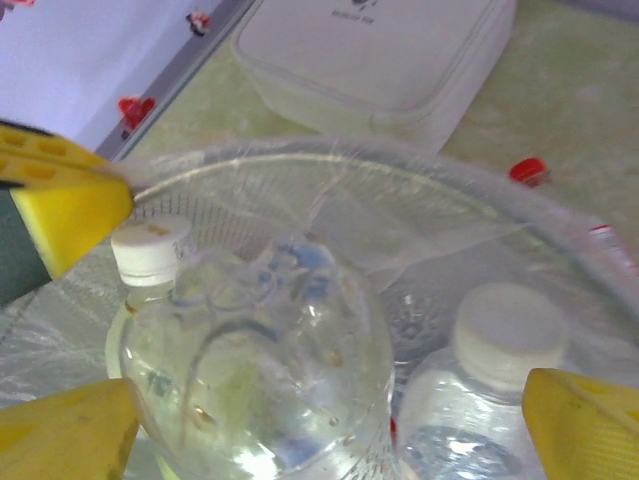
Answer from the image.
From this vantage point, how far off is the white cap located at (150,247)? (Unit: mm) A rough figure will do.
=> 141
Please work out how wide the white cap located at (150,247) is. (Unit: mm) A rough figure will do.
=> 28
